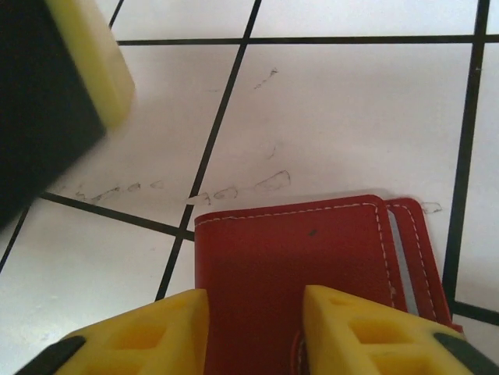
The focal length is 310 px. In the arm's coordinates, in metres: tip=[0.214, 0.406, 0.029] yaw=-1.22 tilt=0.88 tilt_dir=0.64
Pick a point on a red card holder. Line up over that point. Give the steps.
Red card holder: pixel (259, 255)
Where the gripper would land: (263, 304)
Offset right in the image ≈ 0.000 m
Offset up in the image ≈ 0.016 m
Image right, in the arm's axes = (cos(yaw), sin(yaw)) = (cos(-1.22), sin(-1.22)) = (0.344, -0.939)
Image up, in the arm's axes = (-sin(yaw), cos(yaw)) = (0.939, 0.344)
Move = offset right × image right + offset up × image up = 0.000 × (0.344, -0.939) + 0.016 × (0.939, 0.344) = (0.015, 0.006) m
New position = tip + move = (0.214, 0.406) + (0.015, 0.006) = (0.229, 0.412) m
Distance to move = √(0.015² + 0.006²) = 0.016 m
Lined up to begin with (within 0.02 m)? 0.016 < 0.02, so yes
